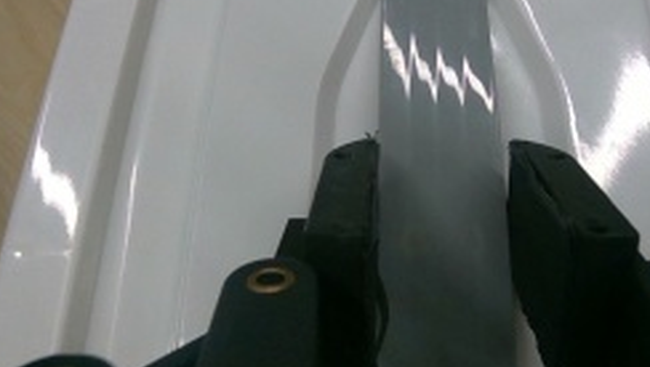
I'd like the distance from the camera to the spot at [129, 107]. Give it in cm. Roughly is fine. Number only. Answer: 16
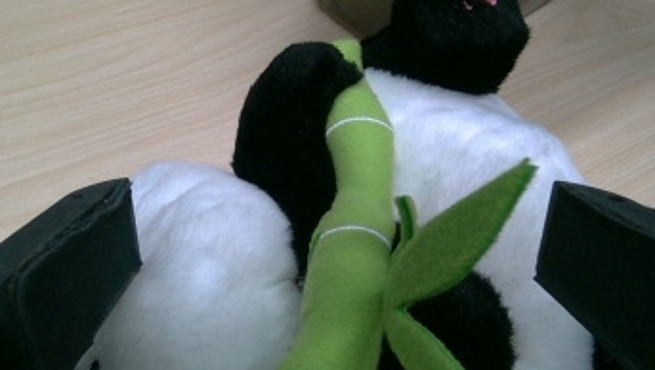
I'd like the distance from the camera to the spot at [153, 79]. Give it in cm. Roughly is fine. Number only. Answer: 27
